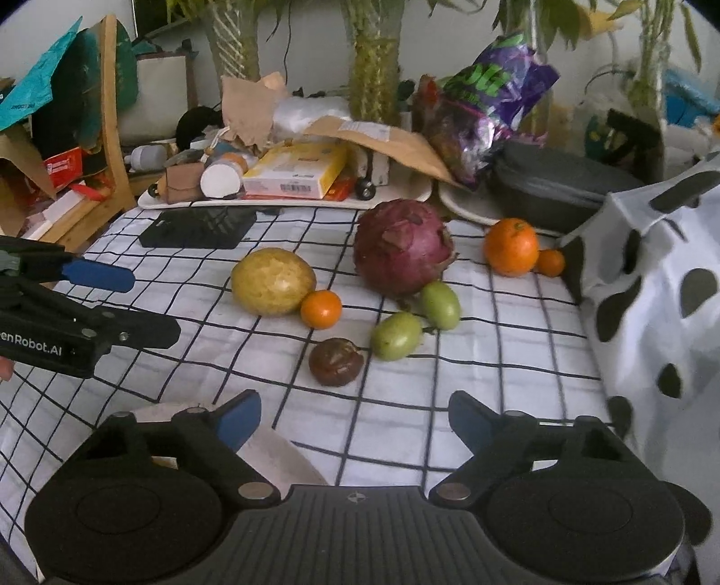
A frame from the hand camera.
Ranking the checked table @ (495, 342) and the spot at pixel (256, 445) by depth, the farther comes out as the checked table @ (495, 342).
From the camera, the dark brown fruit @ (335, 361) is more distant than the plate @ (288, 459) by 2.2 inches.
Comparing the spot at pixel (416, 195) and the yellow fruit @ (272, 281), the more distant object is the spot at pixel (416, 195).
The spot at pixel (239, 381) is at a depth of 8.7 inches.
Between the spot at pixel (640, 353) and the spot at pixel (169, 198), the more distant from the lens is the spot at pixel (169, 198).
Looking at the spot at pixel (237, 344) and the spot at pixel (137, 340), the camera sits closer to the spot at pixel (137, 340).
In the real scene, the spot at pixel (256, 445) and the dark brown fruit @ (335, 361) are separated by 2.9 inches, point to point.
